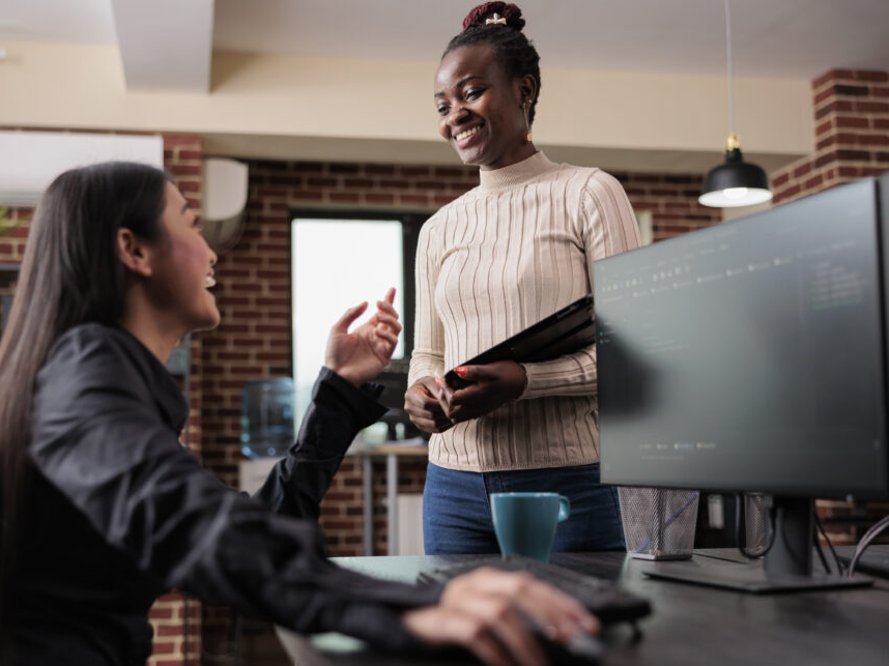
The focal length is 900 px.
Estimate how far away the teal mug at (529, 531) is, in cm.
106.2
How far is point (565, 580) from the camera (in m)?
0.729
